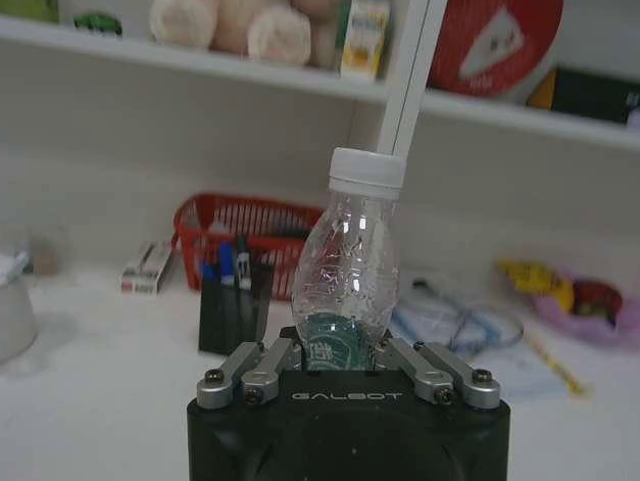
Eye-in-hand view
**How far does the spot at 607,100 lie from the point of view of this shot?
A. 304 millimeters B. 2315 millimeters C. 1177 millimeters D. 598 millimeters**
D. 598 millimeters

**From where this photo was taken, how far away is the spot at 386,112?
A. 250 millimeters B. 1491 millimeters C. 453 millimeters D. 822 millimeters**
C. 453 millimeters

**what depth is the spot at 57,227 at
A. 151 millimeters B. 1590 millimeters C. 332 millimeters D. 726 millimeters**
D. 726 millimeters

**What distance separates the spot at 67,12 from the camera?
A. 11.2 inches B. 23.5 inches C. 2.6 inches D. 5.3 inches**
B. 23.5 inches

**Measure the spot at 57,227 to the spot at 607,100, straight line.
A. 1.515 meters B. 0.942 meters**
B. 0.942 meters

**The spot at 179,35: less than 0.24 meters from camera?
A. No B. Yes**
A. No

